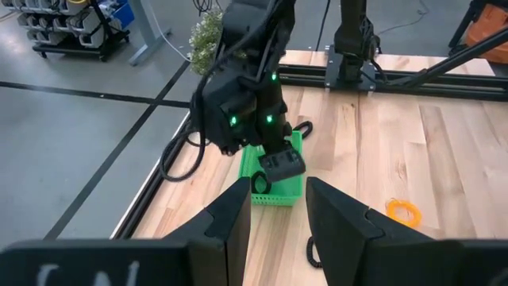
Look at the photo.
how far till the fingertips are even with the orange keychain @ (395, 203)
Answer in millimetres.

303 millimetres.

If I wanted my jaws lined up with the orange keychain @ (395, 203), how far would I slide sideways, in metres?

0.241 metres to the right to line up with the orange keychain @ (395, 203).

